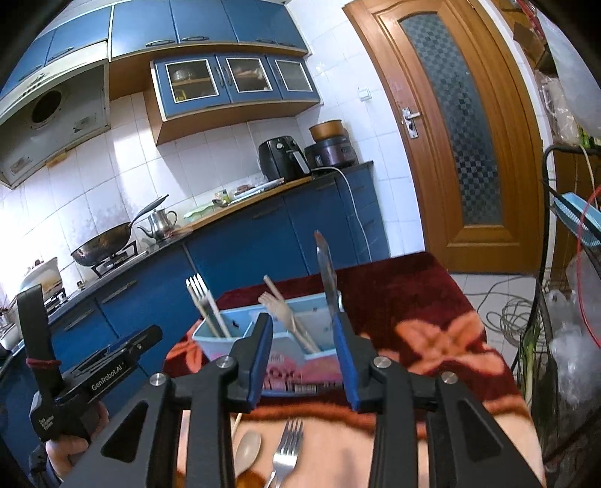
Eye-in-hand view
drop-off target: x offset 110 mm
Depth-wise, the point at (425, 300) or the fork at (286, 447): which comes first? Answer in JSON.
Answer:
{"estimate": "fork"}
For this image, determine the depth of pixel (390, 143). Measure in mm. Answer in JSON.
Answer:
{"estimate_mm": 1241}
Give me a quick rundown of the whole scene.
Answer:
It's a kitchen with blue cabinets, white wall tiles and a brown door with a textured glass panel. In front is a surface covered by a dark red and orange patterned cloth, with cutlery in and around a divided container. Black gripper jaws reach in from the bottom, and another black gripper is held by a hand at the left.
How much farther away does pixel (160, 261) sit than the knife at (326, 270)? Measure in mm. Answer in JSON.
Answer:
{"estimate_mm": 427}
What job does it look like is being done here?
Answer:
It looks like cutlery is being sorted into a container.
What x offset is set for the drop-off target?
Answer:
The drop-off x offset is 110 mm.
